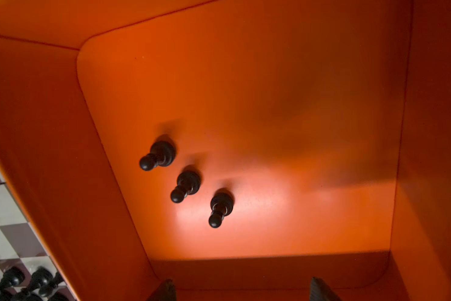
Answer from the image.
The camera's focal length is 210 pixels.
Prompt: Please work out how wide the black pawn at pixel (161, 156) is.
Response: 13 mm.

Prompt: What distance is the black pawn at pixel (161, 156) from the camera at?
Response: 125 mm.

